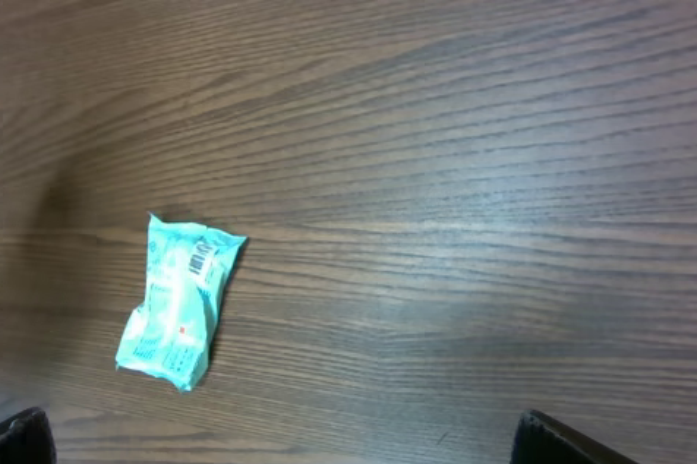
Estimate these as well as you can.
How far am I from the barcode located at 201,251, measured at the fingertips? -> 0.271 meters.
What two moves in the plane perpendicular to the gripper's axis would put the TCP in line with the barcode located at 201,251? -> 0.060 meters left, 0.070 meters down.
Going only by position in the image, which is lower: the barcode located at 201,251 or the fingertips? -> The fingertips.
